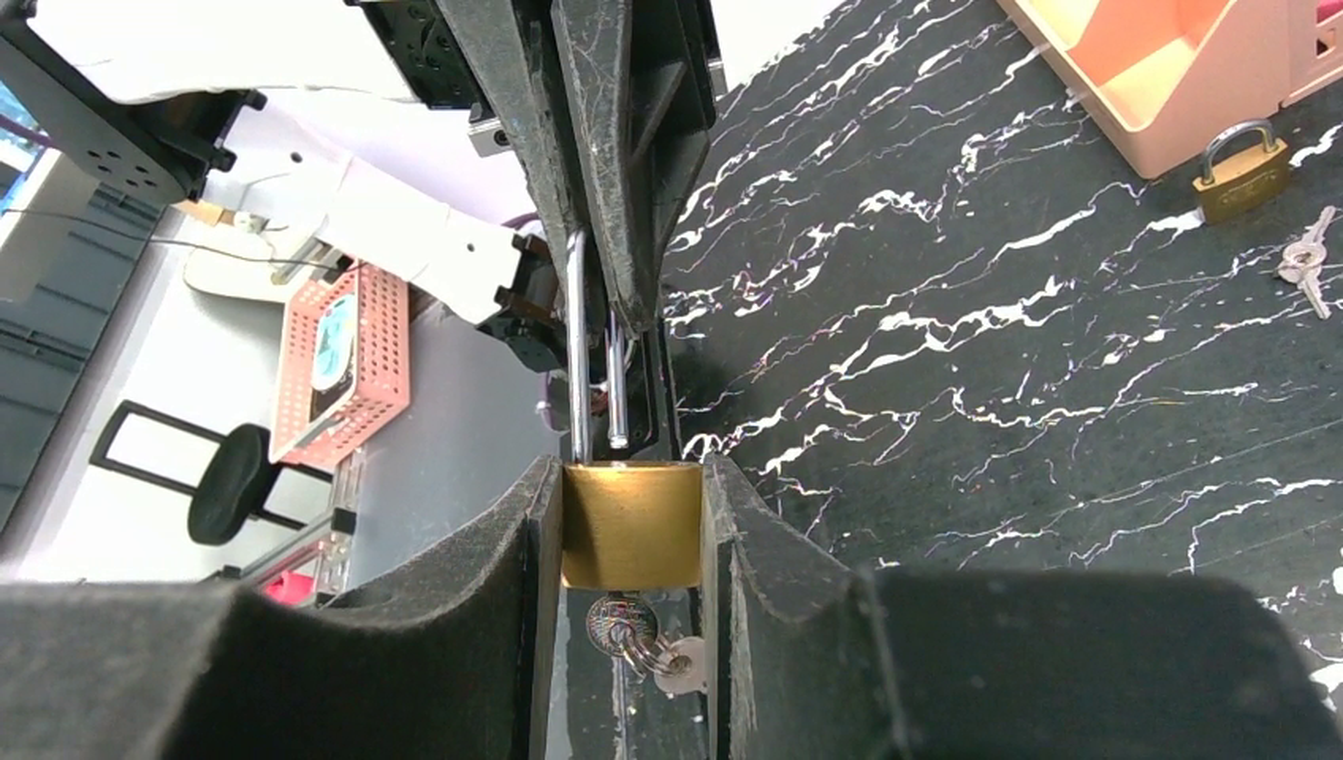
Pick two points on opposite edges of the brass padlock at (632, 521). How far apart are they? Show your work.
True size ≈ 2.7 cm
Endpoints: (632, 461), (632, 591)
Size in the image = 591 - 461 = 130 px
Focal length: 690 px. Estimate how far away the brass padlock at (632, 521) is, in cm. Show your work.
Distance from the camera = focal length * true size / size in the image = 690 * 2.7 / 130 = 14.3 cm
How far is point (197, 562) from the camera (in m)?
1.962
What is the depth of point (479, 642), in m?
0.067
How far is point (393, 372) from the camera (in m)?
0.881
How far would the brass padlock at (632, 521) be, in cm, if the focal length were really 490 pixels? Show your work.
Distance from the camera = focal length * true size / size in the image = 490 * 2.7 / 130 = 10.2 cm
